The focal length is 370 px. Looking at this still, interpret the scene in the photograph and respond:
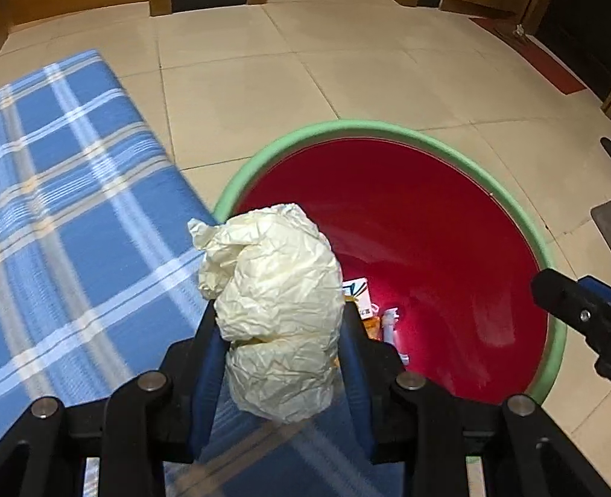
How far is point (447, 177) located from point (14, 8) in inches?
81.80

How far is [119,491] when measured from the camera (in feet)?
0.151

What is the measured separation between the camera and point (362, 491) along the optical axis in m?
0.129

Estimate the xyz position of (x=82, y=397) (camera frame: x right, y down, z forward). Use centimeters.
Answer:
(-9.4, 6.7, 13.0)

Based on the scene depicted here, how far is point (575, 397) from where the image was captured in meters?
0.667

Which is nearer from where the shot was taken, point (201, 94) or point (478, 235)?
point (478, 235)

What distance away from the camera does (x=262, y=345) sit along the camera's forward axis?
3.94 inches

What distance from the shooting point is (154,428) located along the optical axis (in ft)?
0.216

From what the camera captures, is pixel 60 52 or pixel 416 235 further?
pixel 60 52

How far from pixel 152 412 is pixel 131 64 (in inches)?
54.06

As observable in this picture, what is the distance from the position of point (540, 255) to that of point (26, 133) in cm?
37.8

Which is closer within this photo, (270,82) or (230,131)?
(230,131)

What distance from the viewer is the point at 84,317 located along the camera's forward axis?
148 millimetres

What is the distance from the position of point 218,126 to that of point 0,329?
37.04 inches

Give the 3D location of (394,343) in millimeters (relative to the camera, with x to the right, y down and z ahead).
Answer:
(107, 114, 427)

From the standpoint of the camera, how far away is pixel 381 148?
282 millimetres

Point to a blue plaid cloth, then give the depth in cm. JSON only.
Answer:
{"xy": [8, 203], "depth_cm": 16.8}

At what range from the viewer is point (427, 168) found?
0.289 meters
